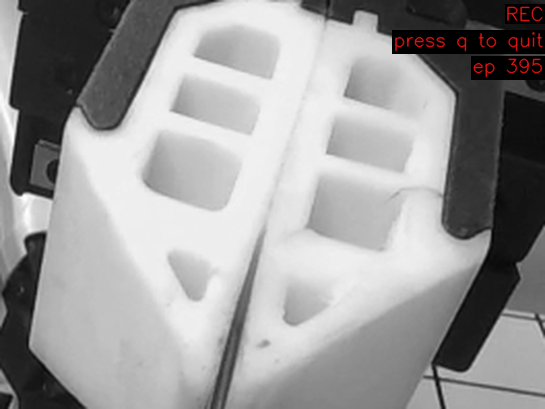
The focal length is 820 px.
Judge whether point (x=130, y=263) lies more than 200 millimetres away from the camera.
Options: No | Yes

No

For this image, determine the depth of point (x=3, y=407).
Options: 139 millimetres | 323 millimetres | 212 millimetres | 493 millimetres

493 millimetres

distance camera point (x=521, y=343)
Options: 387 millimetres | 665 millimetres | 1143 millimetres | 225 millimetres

665 millimetres

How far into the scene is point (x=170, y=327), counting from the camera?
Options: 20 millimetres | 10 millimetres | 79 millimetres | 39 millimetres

79 millimetres

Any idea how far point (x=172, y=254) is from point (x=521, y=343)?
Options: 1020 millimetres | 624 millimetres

624 millimetres

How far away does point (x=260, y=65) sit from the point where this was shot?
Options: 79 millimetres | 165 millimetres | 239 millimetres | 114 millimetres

114 millimetres

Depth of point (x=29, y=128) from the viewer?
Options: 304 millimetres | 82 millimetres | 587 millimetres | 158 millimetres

158 millimetres

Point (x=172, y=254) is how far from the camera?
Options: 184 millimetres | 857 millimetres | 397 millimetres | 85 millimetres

85 millimetres

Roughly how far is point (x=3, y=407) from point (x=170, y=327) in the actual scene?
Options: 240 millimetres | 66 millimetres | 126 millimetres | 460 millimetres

460 millimetres

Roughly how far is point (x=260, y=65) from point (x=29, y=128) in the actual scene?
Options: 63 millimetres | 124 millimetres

63 millimetres

